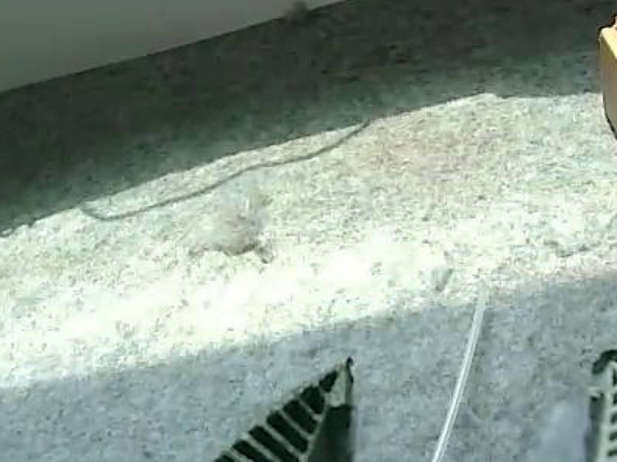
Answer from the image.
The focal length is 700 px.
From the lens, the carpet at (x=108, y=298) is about 31.2 centimetres away.
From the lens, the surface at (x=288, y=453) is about 10.9 centimetres away.
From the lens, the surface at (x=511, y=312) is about 24.7 centimetres away.
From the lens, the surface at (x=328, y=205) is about 31.1 centimetres away.
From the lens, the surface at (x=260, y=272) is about 29.6 centimetres away.
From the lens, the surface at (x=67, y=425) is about 27.3 centimetres away.
